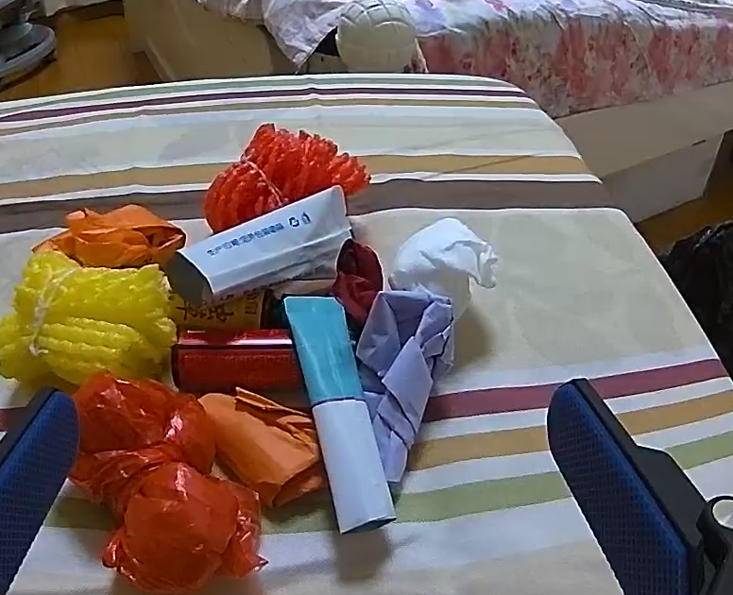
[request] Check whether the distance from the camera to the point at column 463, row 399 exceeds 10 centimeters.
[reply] yes
